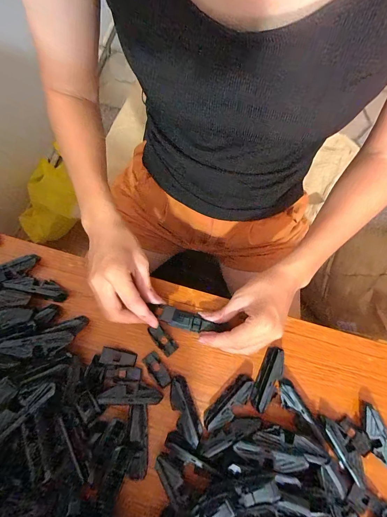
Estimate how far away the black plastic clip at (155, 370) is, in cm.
31.7
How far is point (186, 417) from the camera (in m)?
0.295
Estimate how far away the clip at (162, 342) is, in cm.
32.7
